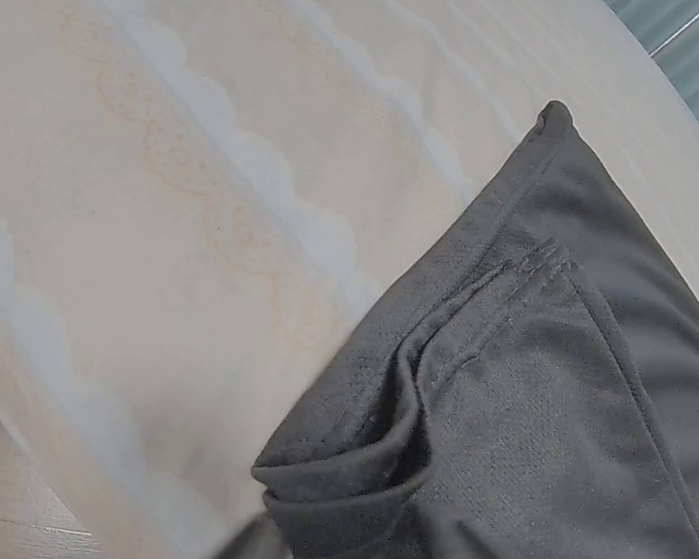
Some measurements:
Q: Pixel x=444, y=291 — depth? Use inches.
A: It's roughly 5 inches from the lens.
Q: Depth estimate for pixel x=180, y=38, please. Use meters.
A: That's 0.13 meters.
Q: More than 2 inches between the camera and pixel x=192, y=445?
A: yes
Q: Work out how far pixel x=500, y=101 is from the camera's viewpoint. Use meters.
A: Looks like 0.22 meters.
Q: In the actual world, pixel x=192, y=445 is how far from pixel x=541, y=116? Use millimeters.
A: ~255 millimeters
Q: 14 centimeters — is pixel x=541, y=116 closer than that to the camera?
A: no
